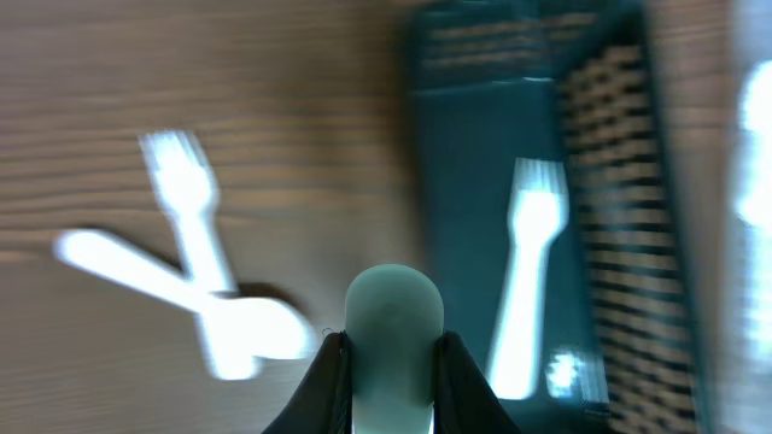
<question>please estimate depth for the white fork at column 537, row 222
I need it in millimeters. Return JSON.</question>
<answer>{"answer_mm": 264}</answer>
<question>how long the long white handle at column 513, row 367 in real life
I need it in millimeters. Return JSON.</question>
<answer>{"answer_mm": 105}</answer>
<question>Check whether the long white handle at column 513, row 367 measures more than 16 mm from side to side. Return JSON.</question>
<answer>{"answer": true}</answer>
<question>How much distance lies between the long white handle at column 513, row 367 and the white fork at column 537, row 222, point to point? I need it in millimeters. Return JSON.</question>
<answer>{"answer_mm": 99}</answer>
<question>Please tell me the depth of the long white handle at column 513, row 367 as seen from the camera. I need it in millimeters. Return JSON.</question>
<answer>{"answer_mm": 264}</answer>
